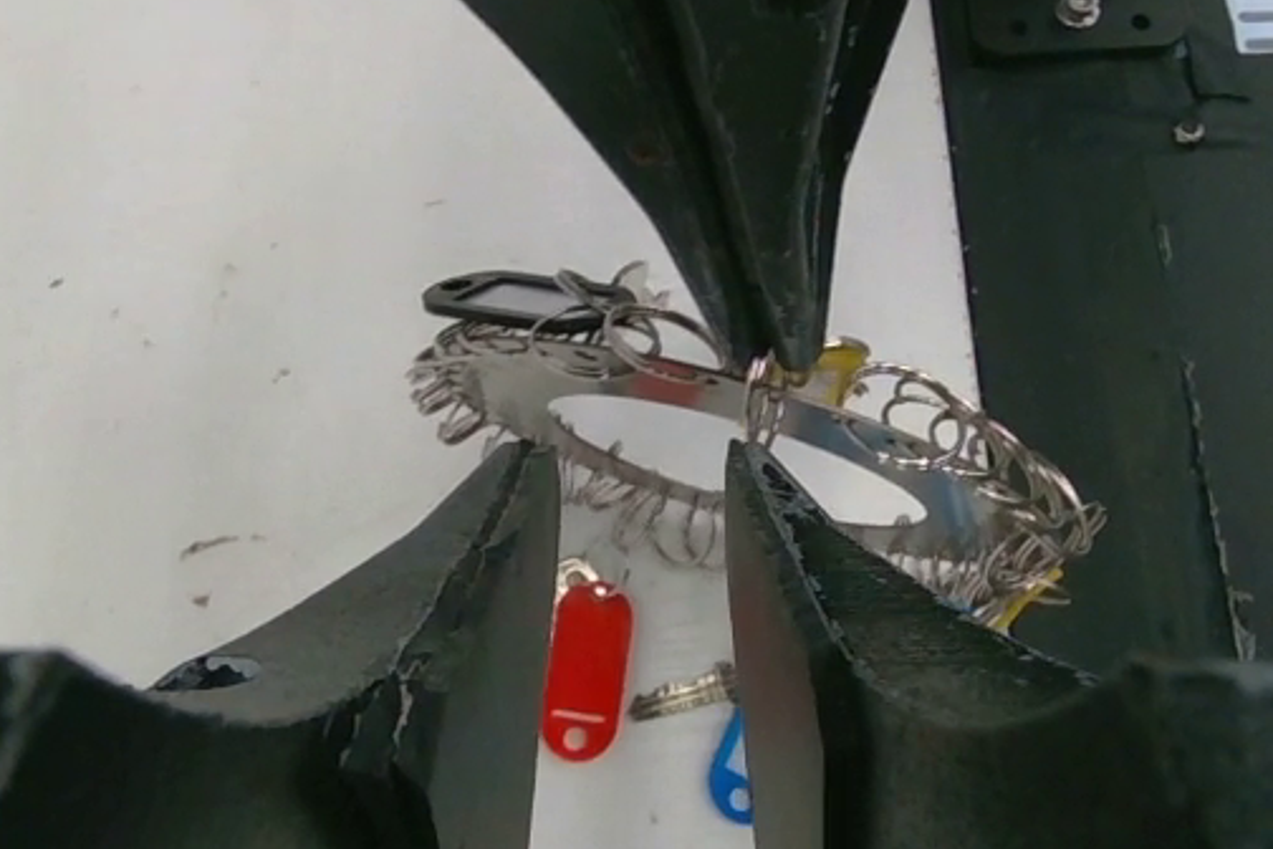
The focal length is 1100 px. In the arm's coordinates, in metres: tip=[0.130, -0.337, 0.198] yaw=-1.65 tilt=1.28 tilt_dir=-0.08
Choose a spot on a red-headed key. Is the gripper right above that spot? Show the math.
Red-headed key: pixel (592, 615)
Going straight down, the gripper lands at: (652, 637)
Error right in the image ≈ -0.016 m
Error up in the image ≈ 0.005 m
Image right, in the arm's axes = (cos(yaw), sin(yaw)) = (cos(-1.65), sin(-1.65)) = (-0.079, -0.997)
Image up, in the arm's axes = (-sin(yaw), cos(yaw)) = (0.997, -0.079)
Move = error right × image right + error up × image up = -0.016 × (-0.079, -0.997) + 0.005 × (0.997, -0.079) = (0.006, 0.016) m
Target = tip + move = (0.130, -0.337) + (0.006, 0.016) = (0.136, -0.321) m
Length of the move = √(0.006² + 0.016²) = 0.017 m
Lined up (within 0.02 m)? 0.017 < 0.02, so yes
